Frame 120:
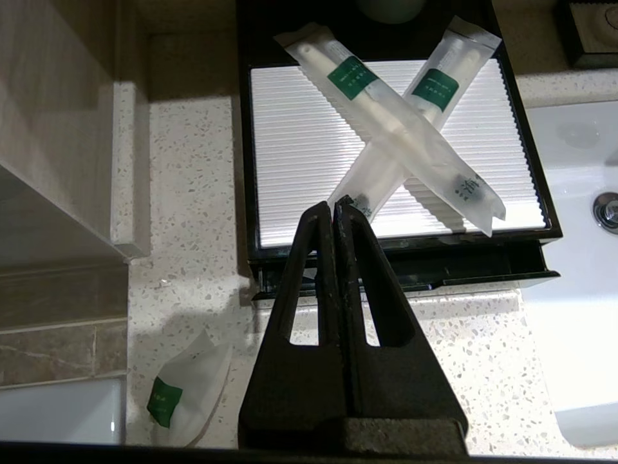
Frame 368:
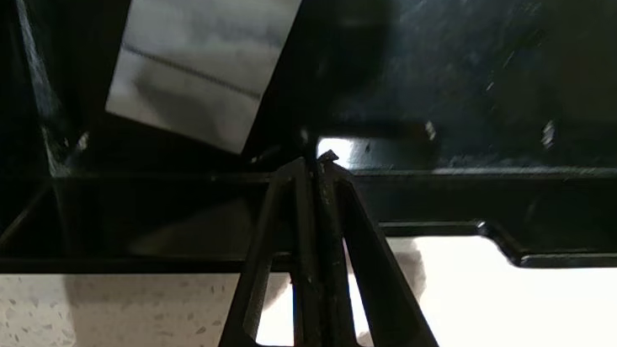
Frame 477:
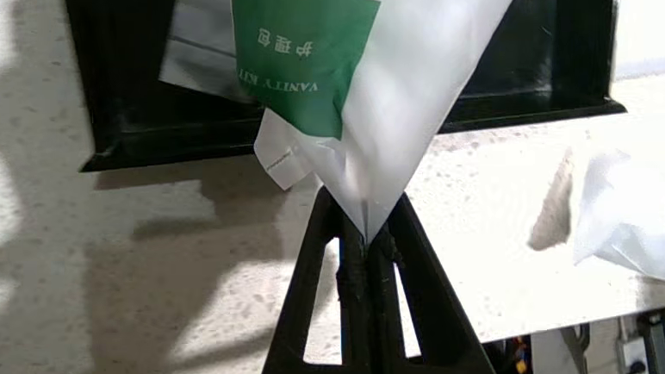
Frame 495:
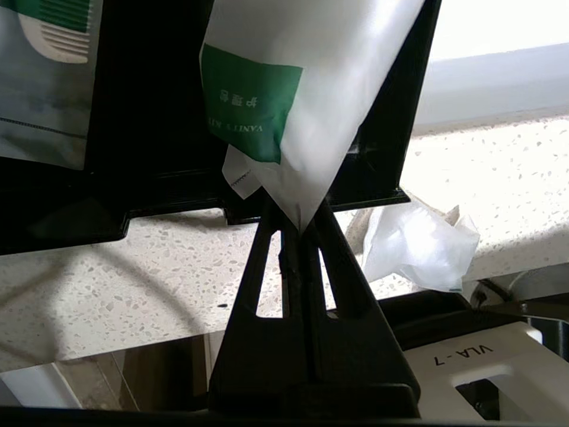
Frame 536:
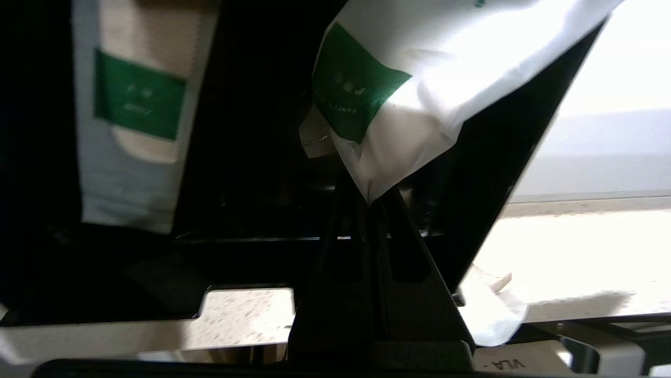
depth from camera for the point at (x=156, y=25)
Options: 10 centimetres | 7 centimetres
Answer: 10 centimetres
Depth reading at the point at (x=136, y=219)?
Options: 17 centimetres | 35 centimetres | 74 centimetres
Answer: 17 centimetres
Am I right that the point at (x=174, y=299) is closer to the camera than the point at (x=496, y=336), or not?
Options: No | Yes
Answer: Yes
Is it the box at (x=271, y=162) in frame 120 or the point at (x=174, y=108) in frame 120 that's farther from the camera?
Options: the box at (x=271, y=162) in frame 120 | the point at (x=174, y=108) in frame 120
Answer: the point at (x=174, y=108) in frame 120
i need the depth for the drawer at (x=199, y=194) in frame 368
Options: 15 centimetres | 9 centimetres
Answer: 15 centimetres
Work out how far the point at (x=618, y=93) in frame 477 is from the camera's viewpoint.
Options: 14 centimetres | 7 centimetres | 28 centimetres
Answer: 28 centimetres
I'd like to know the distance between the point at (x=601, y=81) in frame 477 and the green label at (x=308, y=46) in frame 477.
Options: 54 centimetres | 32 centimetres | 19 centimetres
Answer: 19 centimetres
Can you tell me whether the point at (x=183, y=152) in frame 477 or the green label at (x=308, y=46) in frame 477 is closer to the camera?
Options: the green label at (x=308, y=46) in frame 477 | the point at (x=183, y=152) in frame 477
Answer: the green label at (x=308, y=46) in frame 477
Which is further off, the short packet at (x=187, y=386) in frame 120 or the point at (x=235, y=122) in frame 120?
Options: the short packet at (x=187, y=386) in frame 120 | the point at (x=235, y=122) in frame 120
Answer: the point at (x=235, y=122) in frame 120
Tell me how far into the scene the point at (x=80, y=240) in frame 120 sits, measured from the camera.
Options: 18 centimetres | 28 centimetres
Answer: 28 centimetres
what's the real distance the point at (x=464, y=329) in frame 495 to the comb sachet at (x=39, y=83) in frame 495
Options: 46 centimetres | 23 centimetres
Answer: 46 centimetres
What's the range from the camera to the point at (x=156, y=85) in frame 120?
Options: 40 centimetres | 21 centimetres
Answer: 40 centimetres
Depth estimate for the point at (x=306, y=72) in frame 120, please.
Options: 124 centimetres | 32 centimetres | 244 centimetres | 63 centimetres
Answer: 32 centimetres
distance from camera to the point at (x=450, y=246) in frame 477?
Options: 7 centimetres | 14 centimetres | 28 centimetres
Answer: 28 centimetres
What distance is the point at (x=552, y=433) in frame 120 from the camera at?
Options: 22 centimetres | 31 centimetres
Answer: 31 centimetres
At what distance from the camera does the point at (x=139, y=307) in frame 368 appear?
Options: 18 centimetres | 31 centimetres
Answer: 18 centimetres
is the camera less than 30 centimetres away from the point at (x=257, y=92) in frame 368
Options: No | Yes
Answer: Yes
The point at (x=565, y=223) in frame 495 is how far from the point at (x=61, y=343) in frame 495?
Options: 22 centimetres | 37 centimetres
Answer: 37 centimetres
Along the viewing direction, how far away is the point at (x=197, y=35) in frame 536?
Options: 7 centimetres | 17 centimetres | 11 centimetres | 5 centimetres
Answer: 11 centimetres
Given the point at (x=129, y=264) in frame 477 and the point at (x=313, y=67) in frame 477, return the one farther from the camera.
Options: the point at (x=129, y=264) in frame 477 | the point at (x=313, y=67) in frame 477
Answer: the point at (x=129, y=264) in frame 477
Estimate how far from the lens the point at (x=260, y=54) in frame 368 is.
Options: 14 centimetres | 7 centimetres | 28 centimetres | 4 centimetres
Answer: 14 centimetres
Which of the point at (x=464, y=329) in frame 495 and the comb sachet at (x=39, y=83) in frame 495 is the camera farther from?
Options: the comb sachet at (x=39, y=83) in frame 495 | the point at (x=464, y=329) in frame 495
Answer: the point at (x=464, y=329) in frame 495
